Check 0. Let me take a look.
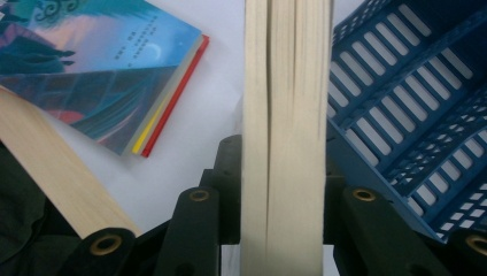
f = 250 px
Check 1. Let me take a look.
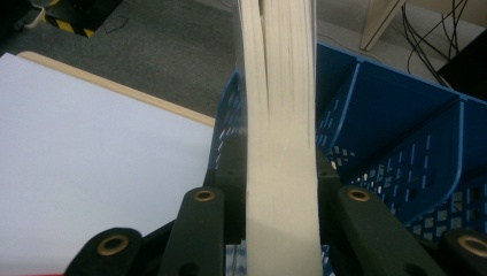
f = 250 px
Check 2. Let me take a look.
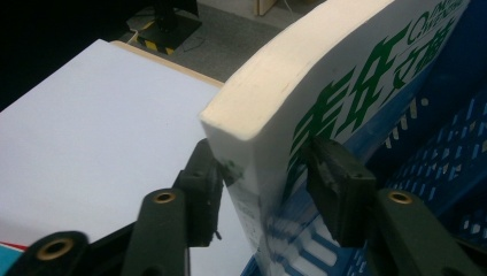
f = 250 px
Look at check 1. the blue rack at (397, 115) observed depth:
23.3 centimetres
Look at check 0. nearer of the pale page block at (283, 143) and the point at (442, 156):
the pale page block at (283, 143)
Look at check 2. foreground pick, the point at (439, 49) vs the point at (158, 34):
the point at (439, 49)
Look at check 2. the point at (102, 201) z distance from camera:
33.1 centimetres
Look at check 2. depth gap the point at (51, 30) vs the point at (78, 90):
55.5 centimetres
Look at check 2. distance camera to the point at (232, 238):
29.8 centimetres
